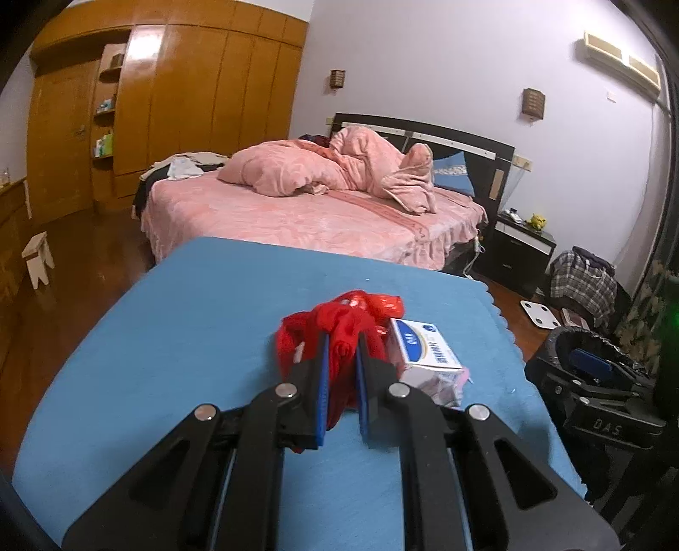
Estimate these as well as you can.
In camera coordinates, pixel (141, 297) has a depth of 11.2 in.
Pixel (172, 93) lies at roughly 69.3 in from the camera.
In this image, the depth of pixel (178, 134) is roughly 82.6 in.
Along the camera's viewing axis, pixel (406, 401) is 2.8 in out.
